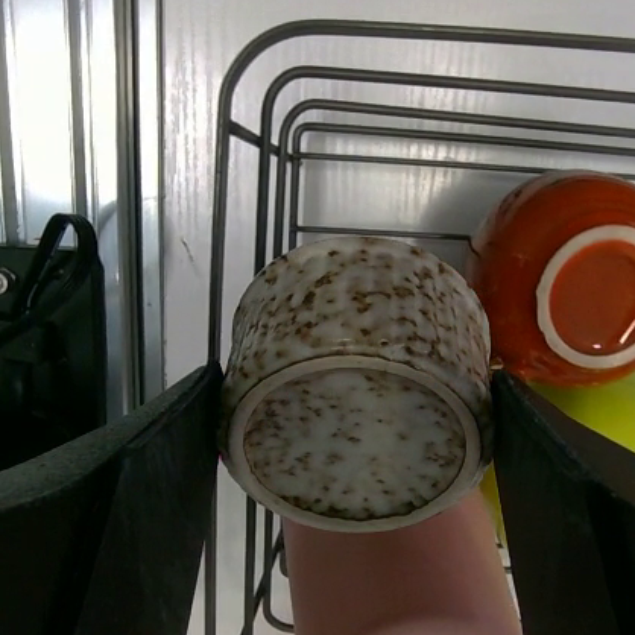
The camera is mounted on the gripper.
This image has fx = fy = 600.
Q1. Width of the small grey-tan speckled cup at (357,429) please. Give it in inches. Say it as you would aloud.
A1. Two inches.

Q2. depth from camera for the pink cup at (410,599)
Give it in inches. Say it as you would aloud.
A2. Six inches.

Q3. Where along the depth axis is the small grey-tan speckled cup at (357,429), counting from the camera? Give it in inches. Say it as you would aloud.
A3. Five inches.

